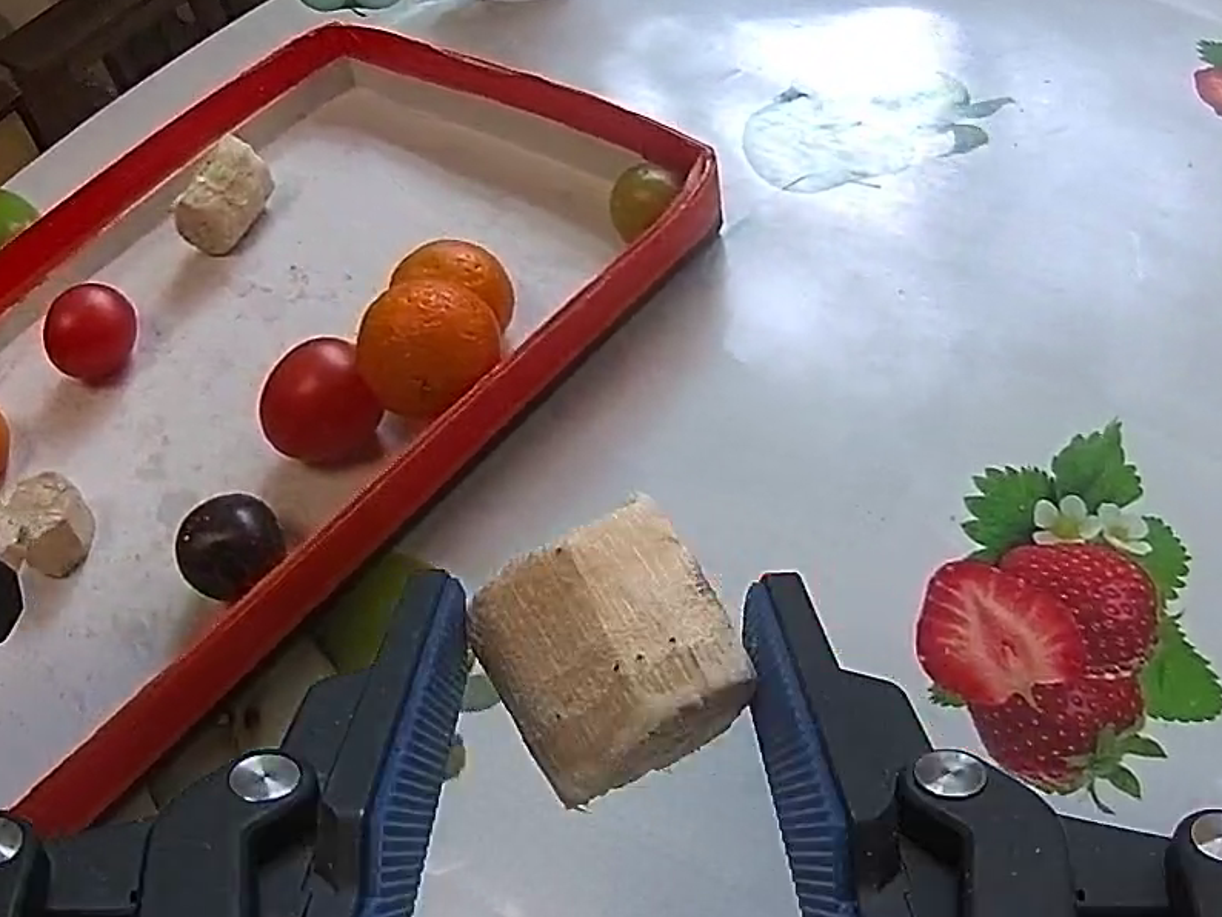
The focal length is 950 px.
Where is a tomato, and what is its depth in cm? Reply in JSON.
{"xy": [322, 414], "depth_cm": 23.4}
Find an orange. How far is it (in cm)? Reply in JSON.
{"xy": [433, 339], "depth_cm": 22.1}
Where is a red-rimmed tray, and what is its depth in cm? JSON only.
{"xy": [382, 130], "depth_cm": 35.8}
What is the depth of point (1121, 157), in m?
0.287
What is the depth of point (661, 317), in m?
0.270
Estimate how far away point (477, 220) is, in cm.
30.9
